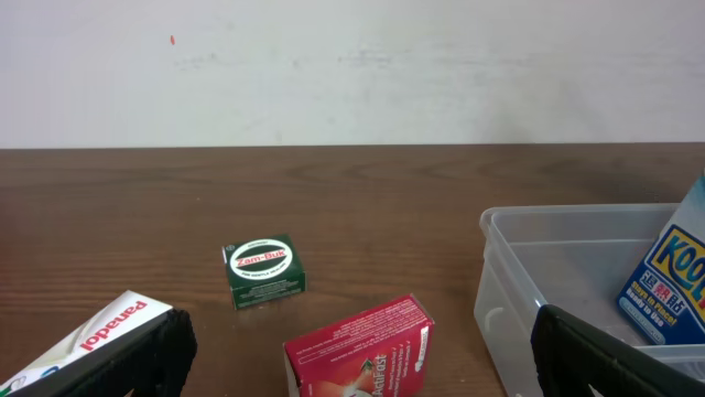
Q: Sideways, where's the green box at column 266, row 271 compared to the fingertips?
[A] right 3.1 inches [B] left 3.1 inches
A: B
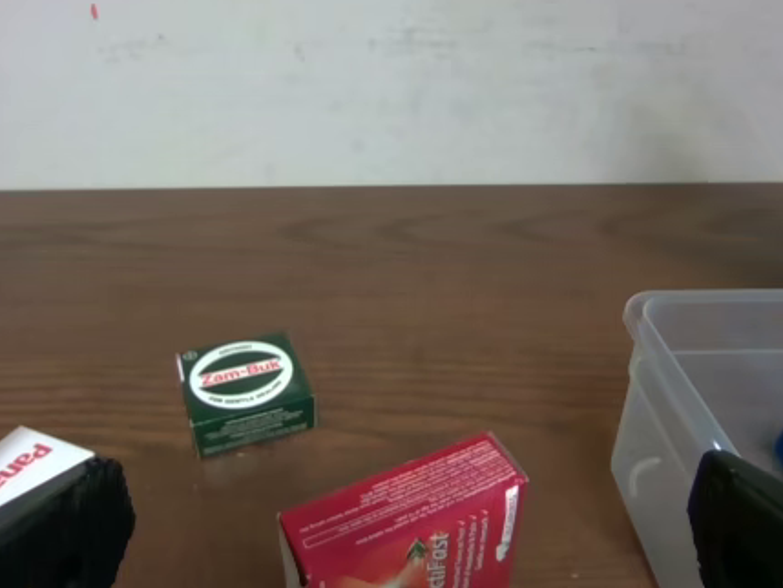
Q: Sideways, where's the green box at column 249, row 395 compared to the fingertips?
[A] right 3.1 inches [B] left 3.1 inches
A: B
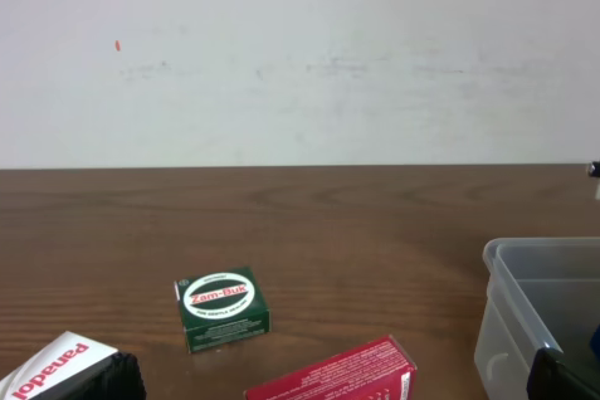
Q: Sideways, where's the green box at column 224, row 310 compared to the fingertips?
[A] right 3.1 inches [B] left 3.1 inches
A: B
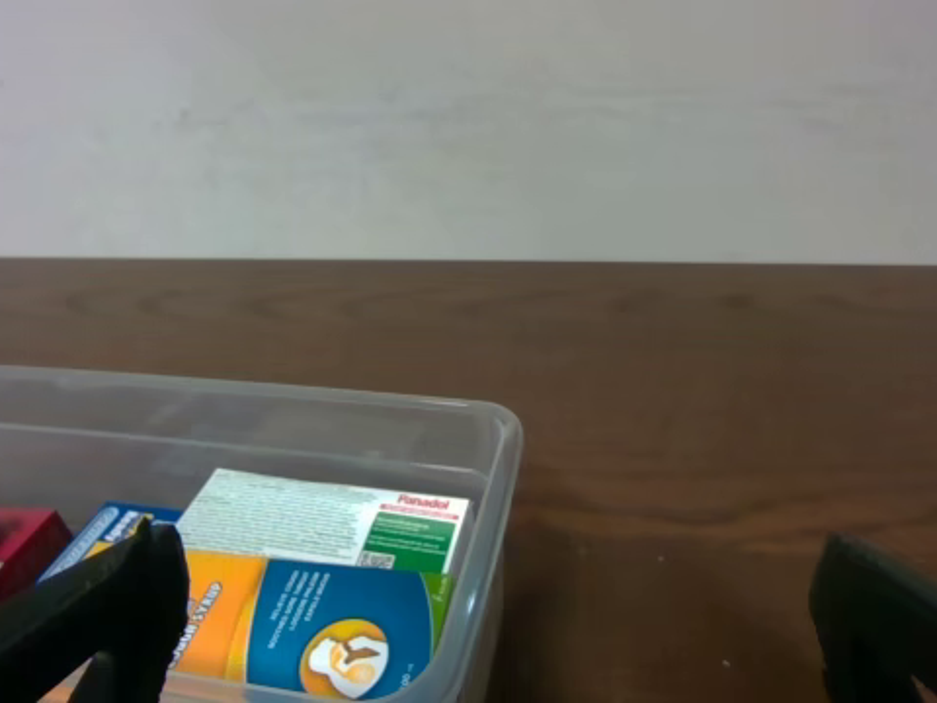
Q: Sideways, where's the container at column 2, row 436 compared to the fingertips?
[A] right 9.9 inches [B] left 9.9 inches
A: B
